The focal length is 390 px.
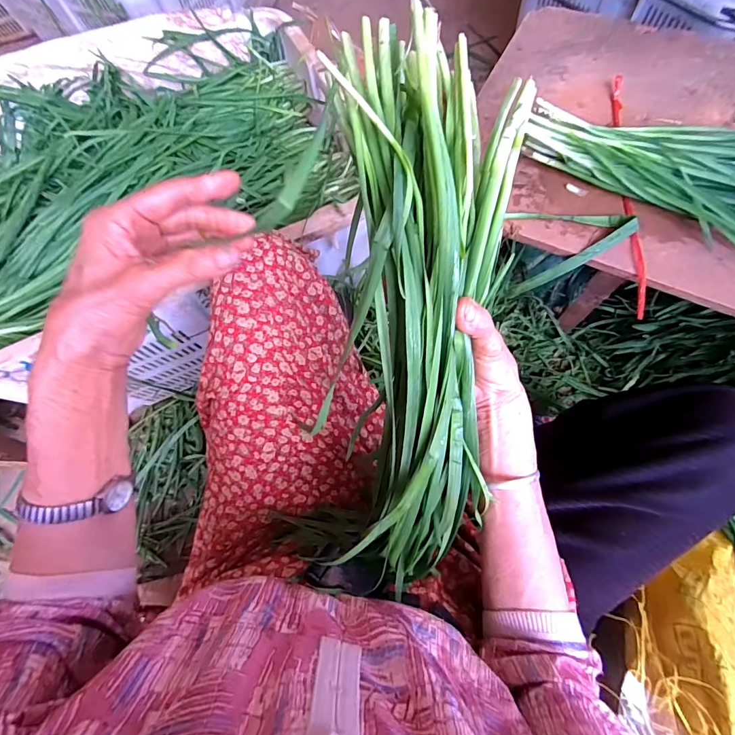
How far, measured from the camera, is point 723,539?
20.10 inches

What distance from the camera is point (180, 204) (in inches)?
9.86

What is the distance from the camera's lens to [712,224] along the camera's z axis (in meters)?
0.432

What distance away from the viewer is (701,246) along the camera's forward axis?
1.461 feet

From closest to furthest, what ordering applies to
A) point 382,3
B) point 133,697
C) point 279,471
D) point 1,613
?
point 133,697 < point 1,613 < point 279,471 < point 382,3

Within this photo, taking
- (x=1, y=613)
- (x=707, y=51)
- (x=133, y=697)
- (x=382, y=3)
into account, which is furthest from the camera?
(x=382, y=3)

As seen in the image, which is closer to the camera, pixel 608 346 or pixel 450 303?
pixel 450 303

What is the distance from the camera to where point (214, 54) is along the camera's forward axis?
2.200ft

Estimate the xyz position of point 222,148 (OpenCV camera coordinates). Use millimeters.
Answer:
(-236, -358, 628)

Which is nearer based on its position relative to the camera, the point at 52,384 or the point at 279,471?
the point at 52,384

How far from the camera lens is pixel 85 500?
0.274 metres

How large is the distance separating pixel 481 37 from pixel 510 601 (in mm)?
1480

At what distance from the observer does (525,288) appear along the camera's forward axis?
1.612ft

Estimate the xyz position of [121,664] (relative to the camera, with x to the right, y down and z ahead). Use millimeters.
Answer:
(-128, 154, 211)

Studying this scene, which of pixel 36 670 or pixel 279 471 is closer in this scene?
pixel 36 670

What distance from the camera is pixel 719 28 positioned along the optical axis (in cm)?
66.3

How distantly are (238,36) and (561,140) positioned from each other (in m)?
0.579

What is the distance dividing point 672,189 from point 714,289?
0.409 feet

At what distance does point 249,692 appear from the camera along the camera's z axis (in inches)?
7.89

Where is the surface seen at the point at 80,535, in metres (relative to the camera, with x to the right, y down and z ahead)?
(-0.209, 0.122, 0.292)

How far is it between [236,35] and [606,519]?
89.1cm

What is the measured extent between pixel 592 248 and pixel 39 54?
85.7 centimetres

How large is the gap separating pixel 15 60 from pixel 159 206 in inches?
25.33
